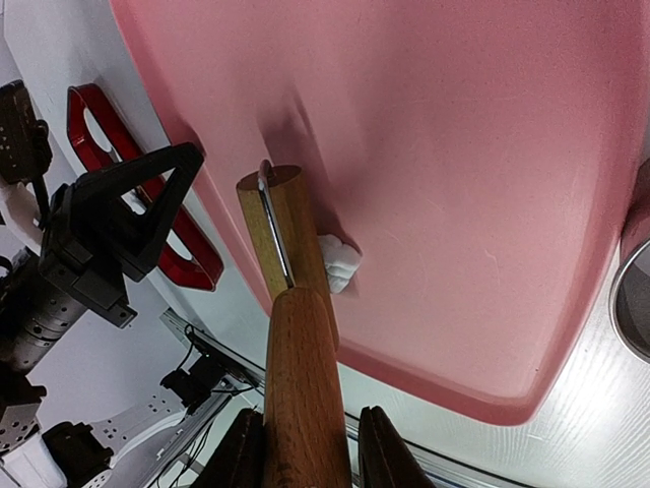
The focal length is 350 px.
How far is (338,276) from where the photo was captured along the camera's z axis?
17.6cm

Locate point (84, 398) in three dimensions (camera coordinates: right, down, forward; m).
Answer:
(-0.517, 0.340, 0.607)

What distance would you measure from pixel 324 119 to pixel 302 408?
0.10 m

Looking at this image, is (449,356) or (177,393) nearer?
(449,356)

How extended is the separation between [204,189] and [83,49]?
0.572 ft

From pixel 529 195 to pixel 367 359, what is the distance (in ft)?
0.63

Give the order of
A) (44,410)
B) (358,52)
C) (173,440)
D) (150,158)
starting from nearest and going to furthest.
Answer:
1. (358,52)
2. (150,158)
3. (44,410)
4. (173,440)

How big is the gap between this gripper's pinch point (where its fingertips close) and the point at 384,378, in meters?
0.17

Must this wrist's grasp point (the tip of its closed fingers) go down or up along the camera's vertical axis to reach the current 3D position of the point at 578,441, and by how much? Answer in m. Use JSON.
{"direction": "down", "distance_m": 0.083}

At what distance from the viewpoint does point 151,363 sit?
2.445ft

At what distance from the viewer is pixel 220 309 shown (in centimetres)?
44.7

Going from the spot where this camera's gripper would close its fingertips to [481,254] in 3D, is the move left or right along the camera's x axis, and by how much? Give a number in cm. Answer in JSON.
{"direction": "right", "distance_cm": 6.2}

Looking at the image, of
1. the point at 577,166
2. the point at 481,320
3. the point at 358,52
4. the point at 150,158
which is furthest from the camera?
the point at 150,158

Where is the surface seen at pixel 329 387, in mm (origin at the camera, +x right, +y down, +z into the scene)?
(4, 42, 98)

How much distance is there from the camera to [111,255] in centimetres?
18.0

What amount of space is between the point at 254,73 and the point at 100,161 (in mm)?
332

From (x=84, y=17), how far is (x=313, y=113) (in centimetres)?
21.6

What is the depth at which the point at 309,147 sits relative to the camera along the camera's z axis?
146mm

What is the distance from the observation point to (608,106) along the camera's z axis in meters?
0.07

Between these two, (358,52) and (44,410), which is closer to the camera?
(358,52)

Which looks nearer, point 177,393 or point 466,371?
point 466,371

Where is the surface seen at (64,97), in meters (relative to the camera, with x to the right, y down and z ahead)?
(-0.308, -0.179, 0.323)

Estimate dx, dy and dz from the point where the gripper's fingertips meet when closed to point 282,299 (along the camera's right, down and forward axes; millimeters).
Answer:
(-16, -29, 45)

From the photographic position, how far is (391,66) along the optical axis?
9.9 centimetres

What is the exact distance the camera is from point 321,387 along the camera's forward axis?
0.10 m

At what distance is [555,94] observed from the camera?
7.3cm

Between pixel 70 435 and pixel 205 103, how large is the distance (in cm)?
46.6
